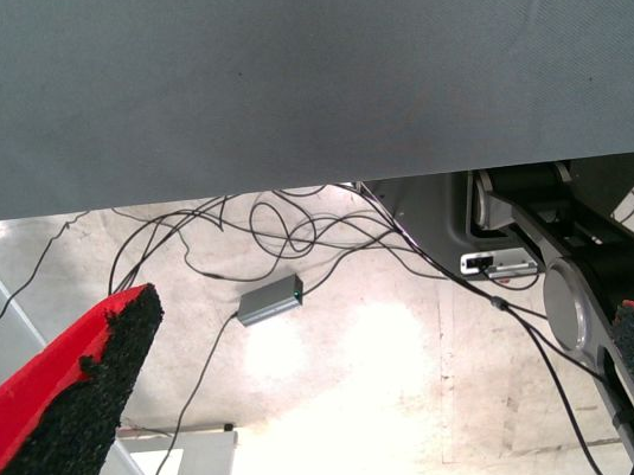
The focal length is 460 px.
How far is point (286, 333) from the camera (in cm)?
168.8
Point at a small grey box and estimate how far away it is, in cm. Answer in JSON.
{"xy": [279, 296], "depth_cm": 148.8}
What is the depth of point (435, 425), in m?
2.07
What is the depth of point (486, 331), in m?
1.71
